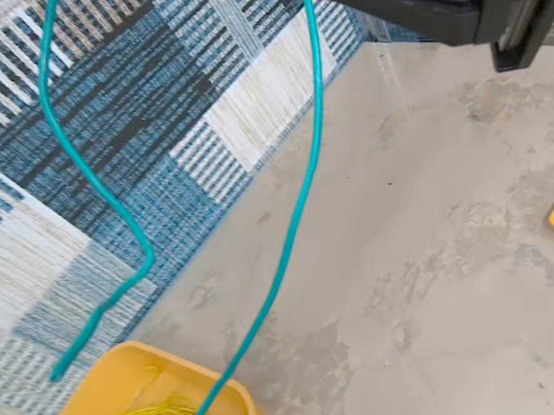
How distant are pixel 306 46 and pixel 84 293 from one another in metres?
0.483

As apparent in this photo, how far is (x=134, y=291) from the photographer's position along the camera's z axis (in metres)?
0.664

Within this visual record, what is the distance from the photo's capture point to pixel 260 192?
0.675 m

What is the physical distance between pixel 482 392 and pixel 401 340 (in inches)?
3.65

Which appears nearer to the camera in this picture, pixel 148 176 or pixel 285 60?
pixel 148 176

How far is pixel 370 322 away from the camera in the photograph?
439 mm

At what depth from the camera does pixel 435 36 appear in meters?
0.140

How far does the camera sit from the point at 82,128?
592mm

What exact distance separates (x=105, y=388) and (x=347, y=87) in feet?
1.725

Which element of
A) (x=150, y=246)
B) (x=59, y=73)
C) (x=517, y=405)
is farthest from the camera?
(x=150, y=246)

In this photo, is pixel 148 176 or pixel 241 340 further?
pixel 148 176

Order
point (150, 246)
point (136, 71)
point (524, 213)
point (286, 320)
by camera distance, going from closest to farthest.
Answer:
1. point (524, 213)
2. point (286, 320)
3. point (136, 71)
4. point (150, 246)

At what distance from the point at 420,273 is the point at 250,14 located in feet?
1.493

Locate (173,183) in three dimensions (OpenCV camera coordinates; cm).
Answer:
(-13.7, -3.0, 66.9)

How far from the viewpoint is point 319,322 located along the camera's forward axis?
0.474m

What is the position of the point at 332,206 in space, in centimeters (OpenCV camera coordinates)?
(7.5, -0.1, 57.4)

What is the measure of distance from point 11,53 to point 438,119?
488 millimetres

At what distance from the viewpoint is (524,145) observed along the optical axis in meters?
0.464

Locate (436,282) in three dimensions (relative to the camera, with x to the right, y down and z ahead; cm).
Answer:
(16.4, 7.3, 42.2)

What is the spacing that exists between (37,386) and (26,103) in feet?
1.056

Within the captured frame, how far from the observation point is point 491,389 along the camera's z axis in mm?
331

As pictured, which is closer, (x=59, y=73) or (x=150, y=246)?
(x=59, y=73)

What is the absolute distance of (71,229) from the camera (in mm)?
605
